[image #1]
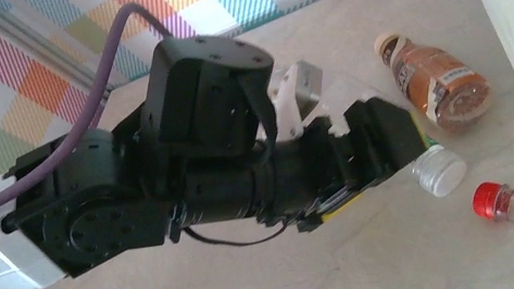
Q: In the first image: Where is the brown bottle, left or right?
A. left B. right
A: B.
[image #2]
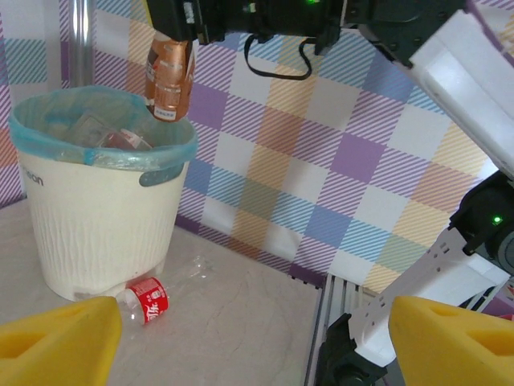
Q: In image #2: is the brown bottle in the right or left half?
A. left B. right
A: A.
